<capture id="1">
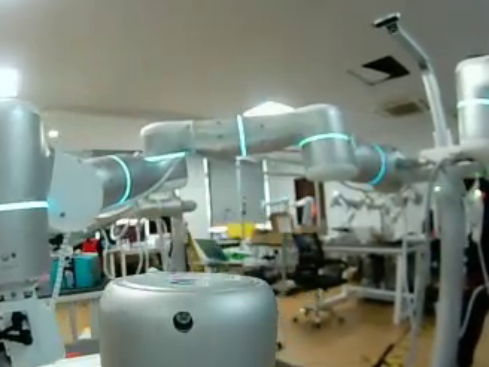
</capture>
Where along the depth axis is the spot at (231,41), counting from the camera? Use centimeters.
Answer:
Approx. 266 centimetres.
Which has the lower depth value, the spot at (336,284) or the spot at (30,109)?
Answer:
The spot at (30,109).
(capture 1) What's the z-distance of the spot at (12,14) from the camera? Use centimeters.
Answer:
Approx. 160 centimetres.
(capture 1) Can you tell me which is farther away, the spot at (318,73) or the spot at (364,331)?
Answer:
The spot at (318,73).
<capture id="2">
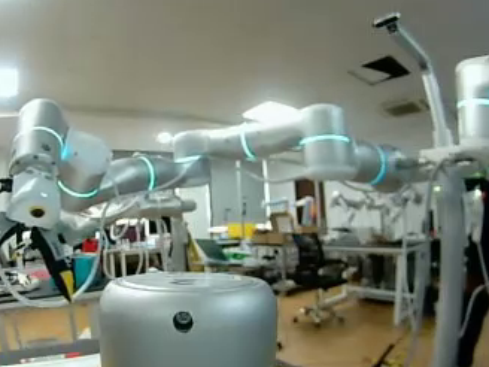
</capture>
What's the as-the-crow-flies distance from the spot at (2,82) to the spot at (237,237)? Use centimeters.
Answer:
Approx. 414 centimetres.
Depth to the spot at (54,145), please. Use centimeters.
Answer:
Approx. 48 centimetres.
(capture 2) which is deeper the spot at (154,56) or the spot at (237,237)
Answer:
The spot at (237,237).
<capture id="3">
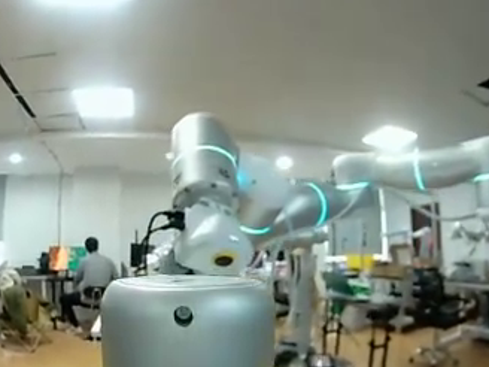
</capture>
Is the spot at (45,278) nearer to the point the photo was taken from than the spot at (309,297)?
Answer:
No.
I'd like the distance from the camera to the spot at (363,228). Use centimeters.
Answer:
Approx. 480 centimetres.
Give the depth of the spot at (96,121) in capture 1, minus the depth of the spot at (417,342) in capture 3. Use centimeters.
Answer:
96 centimetres.
